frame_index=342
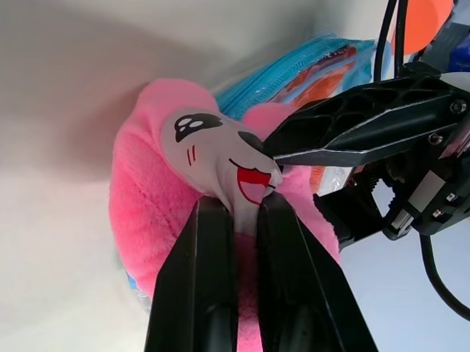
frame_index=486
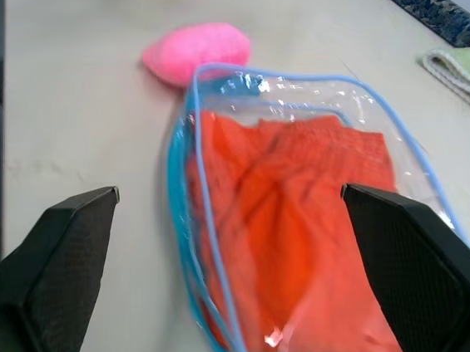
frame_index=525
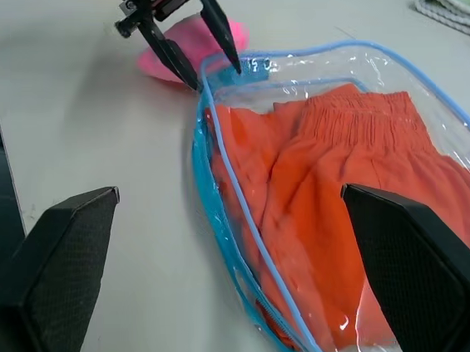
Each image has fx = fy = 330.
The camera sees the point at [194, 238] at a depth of 20.7 centimetres.
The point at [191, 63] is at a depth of 26.5 centimetres.
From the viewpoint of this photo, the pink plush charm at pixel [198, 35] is 26.3 centimetres away.
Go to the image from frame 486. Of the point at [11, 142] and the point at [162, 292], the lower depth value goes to the point at [162, 292].
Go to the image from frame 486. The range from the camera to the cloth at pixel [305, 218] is 21.6 centimetres.
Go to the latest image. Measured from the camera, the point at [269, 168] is 22.6 centimetres away.
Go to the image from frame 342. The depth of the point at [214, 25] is 15.1 centimetres.
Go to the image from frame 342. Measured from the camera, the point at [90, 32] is 10.4 centimetres away.
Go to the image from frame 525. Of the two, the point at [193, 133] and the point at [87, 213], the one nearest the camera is the point at [87, 213].
